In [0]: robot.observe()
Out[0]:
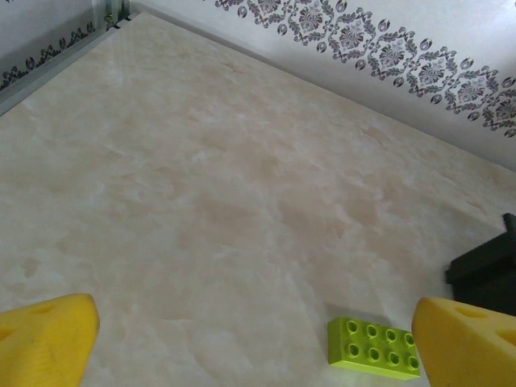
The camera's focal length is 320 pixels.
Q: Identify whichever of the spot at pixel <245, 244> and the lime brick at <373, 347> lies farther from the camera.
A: the spot at pixel <245, 244>
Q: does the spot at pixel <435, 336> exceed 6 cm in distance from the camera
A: yep
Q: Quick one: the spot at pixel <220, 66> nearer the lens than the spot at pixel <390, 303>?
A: nope
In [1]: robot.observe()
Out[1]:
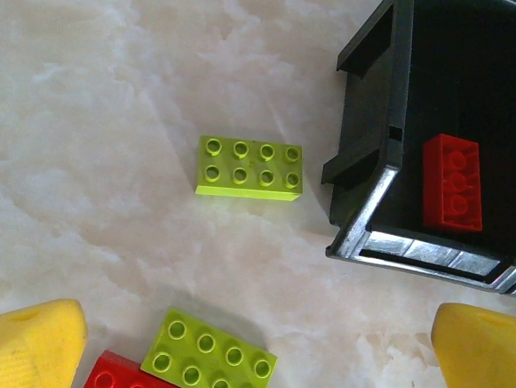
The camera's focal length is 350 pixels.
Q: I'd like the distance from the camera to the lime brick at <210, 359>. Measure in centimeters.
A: about 17.7 cm
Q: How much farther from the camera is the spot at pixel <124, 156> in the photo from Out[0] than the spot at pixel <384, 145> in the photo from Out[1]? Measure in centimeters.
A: 12.6 cm
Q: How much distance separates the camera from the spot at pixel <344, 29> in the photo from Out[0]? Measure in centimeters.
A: about 41.4 cm
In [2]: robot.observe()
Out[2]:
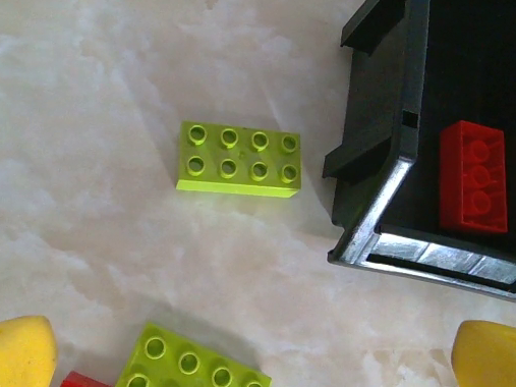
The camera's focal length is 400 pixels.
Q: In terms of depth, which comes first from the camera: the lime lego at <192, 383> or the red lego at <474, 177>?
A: the lime lego
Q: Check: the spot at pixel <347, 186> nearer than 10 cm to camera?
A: nope
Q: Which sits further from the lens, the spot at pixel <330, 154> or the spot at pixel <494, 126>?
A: the spot at pixel <494, 126>
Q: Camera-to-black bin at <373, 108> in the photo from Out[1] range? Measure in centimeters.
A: about 20.0 cm
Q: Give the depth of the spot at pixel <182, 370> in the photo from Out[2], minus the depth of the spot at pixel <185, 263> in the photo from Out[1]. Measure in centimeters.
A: -3.4 cm
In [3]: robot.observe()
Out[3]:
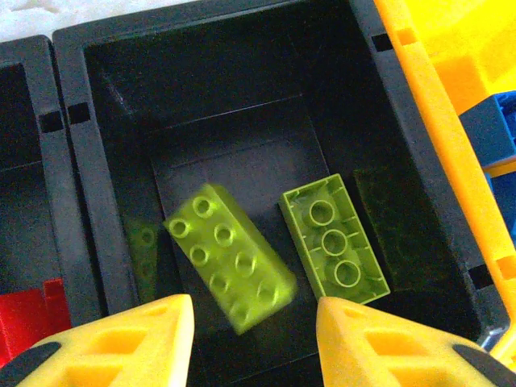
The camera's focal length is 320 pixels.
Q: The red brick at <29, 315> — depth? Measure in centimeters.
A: about 13.3 cm
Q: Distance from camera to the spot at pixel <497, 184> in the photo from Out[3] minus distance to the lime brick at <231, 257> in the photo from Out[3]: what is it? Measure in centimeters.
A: about 3.0 cm
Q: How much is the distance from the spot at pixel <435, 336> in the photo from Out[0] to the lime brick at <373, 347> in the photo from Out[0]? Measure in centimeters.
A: about 16.4 cm
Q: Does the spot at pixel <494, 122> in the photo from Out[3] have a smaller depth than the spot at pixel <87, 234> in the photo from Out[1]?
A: yep
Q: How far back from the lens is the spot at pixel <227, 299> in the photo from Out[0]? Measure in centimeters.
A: about 24.1 cm
